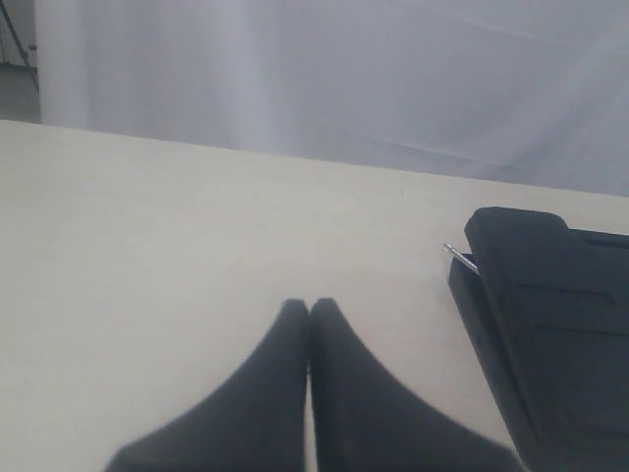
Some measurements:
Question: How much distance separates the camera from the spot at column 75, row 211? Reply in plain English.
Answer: Seen from the camera, the spot at column 75, row 211 lies at a depth of 48.3 cm.

